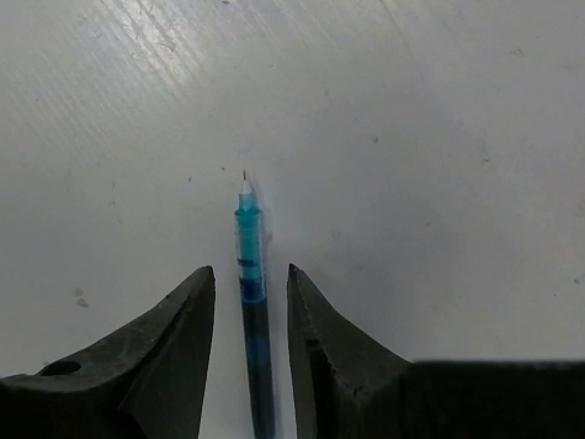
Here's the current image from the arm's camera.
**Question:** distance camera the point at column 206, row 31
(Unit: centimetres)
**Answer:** 15.5 cm.

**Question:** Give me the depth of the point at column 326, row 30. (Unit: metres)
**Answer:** 0.151 m.

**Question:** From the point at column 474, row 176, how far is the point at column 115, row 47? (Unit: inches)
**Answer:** 5.0 in.

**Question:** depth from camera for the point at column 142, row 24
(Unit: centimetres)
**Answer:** 15.7 cm.

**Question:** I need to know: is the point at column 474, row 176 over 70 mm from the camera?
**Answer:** Yes.

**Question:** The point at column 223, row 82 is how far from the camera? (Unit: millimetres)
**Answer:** 160 mm.

